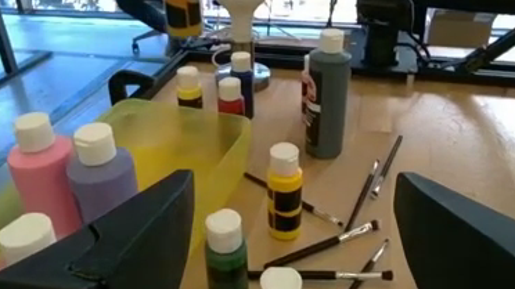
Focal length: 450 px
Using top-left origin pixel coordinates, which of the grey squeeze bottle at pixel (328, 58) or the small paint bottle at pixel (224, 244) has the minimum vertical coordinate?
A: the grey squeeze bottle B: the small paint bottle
A

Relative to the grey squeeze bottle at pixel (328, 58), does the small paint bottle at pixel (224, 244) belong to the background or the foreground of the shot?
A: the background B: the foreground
B

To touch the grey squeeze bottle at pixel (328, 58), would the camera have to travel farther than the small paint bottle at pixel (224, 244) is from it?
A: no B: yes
B

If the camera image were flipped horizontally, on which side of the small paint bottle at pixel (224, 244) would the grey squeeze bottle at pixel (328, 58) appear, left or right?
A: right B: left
B

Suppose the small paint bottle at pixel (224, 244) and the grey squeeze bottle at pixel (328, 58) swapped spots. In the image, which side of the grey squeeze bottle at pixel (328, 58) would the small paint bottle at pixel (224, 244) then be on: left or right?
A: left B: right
B

